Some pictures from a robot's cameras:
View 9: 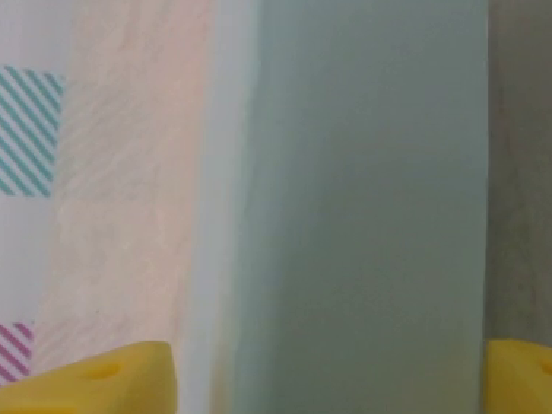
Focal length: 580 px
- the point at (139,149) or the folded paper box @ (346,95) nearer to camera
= folded paper box @ (346,95)
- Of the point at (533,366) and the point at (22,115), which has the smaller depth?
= point at (533,366)
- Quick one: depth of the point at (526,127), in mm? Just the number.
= 136
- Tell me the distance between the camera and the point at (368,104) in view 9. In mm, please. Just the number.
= 86
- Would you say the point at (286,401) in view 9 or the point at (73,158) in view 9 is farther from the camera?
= point at (73,158) in view 9
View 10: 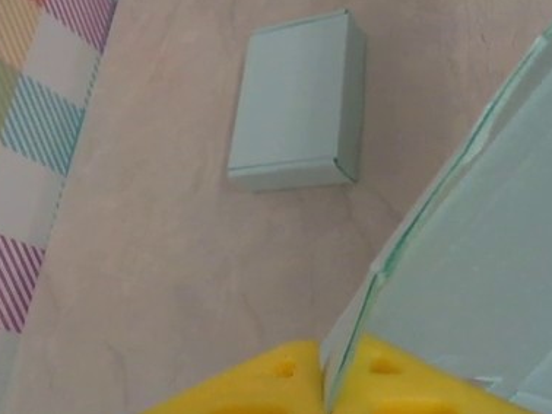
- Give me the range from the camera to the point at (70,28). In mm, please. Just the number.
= 700
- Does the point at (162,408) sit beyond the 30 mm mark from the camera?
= Yes
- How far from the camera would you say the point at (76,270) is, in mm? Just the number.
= 595
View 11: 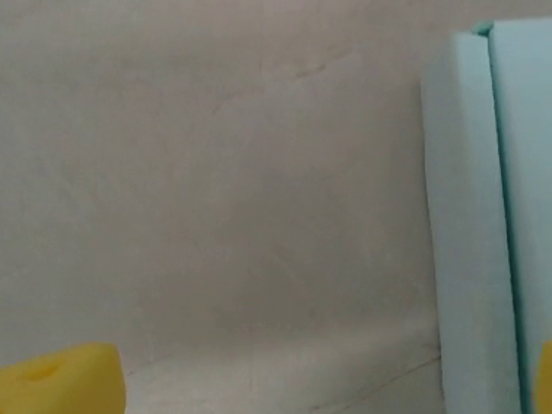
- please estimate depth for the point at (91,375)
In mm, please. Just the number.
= 87
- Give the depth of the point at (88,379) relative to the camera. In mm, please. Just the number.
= 87
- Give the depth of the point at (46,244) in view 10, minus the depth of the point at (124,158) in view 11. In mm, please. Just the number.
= 497
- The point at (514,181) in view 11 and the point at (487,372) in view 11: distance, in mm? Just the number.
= 36
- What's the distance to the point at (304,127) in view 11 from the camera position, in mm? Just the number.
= 146
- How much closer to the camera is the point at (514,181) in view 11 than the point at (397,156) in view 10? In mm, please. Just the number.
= 360
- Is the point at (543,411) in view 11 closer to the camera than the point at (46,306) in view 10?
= Yes
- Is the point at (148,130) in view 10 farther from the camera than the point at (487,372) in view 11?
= Yes
